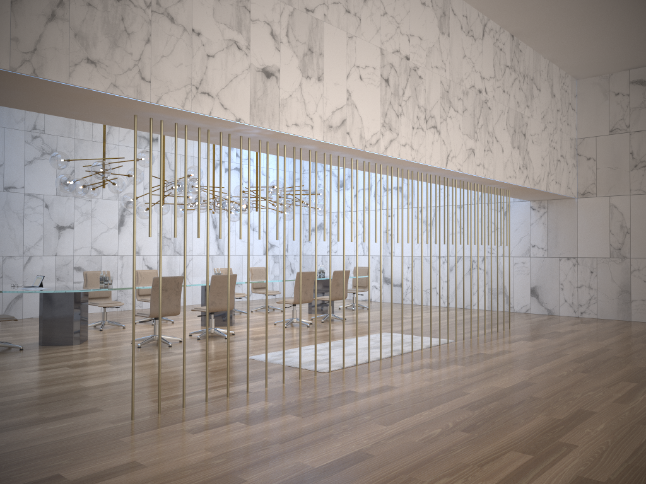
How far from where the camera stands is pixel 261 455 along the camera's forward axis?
3.69m

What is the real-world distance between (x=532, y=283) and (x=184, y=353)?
9515mm

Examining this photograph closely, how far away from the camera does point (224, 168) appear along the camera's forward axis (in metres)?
14.9

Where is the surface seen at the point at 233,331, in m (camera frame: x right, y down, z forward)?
(-1.52, 1.51, 9.49)

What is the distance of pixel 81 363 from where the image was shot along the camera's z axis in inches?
265

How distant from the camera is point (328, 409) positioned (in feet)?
15.7

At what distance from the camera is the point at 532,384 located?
570 cm

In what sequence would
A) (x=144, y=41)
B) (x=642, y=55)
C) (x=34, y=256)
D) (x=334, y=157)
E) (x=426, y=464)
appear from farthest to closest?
(x=34, y=256) → (x=642, y=55) → (x=334, y=157) → (x=144, y=41) → (x=426, y=464)

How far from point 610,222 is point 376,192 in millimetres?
6777

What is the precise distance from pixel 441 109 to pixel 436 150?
579 millimetres

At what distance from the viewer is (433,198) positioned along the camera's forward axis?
46.2 feet

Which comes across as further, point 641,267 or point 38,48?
point 641,267

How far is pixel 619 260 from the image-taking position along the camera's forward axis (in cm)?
1120

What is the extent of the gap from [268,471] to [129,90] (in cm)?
288

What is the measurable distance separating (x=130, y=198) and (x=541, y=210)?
27.9 ft

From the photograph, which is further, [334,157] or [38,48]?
[334,157]

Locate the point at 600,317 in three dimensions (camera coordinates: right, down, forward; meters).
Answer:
(5.66, 1.55, 11.42)

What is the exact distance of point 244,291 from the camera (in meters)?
15.3

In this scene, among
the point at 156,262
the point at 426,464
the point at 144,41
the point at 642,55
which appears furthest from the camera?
the point at 156,262

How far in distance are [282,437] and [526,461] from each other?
167cm

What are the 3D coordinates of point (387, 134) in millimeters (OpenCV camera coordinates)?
(770, -1280, 6659)

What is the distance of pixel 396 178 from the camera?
14.8 meters

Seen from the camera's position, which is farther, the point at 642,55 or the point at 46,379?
the point at 642,55
